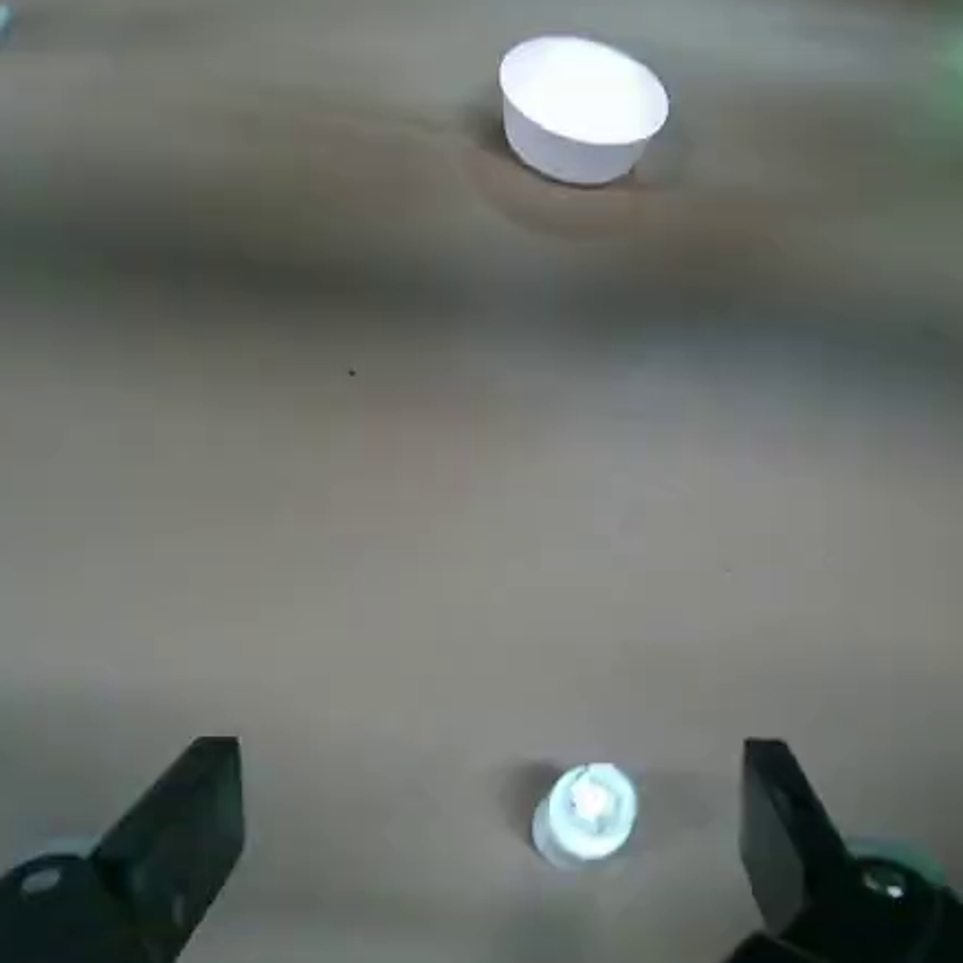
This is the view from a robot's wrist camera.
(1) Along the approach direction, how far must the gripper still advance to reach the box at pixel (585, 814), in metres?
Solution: 0.156
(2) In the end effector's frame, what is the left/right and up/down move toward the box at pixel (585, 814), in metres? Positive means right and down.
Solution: (+0.021, +0.098)
